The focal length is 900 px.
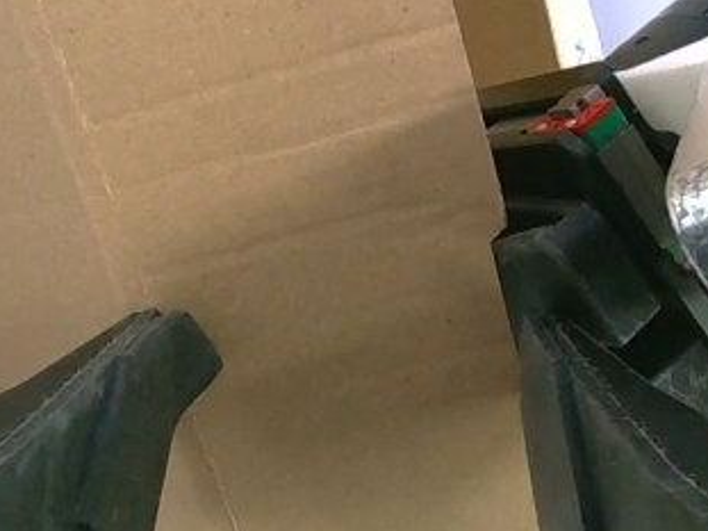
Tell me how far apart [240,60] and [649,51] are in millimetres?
88

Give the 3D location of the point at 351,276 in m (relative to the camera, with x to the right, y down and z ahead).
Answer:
(0.000, 0.002, 0.149)

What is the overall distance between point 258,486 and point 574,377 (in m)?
0.075

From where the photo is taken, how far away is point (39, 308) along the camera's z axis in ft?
0.549

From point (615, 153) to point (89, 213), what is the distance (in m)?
0.088

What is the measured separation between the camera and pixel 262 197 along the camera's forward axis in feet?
0.478

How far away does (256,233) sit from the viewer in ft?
0.485

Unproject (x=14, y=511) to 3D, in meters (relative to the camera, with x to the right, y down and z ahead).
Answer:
(-0.033, 0.024, 0.088)

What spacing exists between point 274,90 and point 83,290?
0.052 meters

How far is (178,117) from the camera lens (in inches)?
5.67

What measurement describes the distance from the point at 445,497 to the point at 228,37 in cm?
8.8

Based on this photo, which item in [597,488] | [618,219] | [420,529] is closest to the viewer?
[597,488]

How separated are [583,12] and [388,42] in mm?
538

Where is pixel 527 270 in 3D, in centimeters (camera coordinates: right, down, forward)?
(2.7, 0.1, 14.0)

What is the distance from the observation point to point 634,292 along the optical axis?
0.456 feet

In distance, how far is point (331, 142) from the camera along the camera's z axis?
14.1cm

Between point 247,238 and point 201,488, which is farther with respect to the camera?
point 201,488

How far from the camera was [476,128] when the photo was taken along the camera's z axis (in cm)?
13.8

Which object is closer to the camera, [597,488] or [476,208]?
[597,488]

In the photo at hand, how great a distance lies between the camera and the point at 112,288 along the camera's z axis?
157 millimetres

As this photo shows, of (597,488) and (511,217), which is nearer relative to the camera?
(597,488)

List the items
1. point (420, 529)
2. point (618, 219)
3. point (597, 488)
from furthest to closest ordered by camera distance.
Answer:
1. point (420, 529)
2. point (618, 219)
3. point (597, 488)

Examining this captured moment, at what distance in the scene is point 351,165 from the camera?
0.466ft
